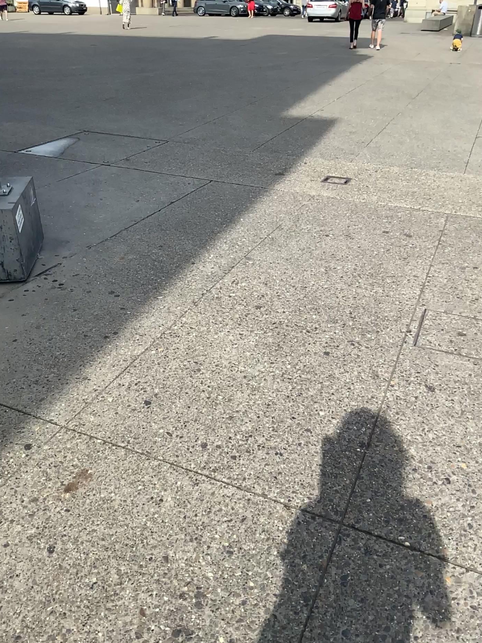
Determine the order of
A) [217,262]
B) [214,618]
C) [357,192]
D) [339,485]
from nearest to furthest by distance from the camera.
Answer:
[214,618]
[339,485]
[217,262]
[357,192]

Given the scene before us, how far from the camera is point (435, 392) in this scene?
240 centimetres

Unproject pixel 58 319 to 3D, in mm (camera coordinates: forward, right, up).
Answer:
(2906, -959, 11)

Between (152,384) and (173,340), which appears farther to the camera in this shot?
(173,340)

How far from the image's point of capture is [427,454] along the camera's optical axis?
2.07m

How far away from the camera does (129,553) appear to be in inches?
66.8

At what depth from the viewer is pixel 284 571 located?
1.65 meters

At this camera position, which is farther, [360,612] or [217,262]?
[217,262]

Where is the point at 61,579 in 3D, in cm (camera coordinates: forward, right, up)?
(163, -53, -76)

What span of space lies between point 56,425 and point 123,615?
87 centimetres

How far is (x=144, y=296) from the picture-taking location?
10.3ft

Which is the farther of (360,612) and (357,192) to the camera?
(357,192)

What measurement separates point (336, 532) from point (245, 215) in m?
2.95

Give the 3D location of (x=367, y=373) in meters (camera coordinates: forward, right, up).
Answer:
(2.51, 0.58, -0.24)

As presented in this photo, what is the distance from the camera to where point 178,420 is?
223cm

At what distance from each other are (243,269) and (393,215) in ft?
5.12

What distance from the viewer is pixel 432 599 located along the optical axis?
1.58m

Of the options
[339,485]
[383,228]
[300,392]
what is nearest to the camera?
[339,485]

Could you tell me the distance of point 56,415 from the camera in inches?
88.4

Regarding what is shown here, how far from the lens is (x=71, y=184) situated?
4971mm

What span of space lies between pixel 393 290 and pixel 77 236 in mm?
2203

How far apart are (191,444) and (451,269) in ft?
7.06

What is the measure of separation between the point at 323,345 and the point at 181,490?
1110mm
